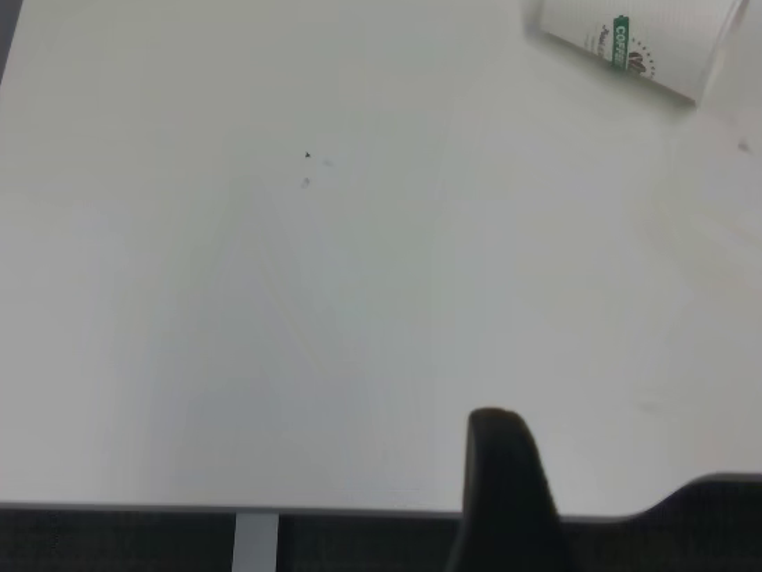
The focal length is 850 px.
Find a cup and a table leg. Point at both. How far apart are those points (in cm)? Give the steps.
Cup: pixel (641, 22), depth ≈ 55.4 cm
Table leg: pixel (256, 551), depth ≈ 117.7 cm
Offset in the image plane ≈ 62.9 cm
Depth offset = 117.7 - 55.4 = 62.3 cm
Total distance = √(offset in the image plane² + depth offset²) = √(62.9² + 62.3²) = 88.5 cm
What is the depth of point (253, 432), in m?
0.49
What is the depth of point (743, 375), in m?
0.50
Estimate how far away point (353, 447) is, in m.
0.48
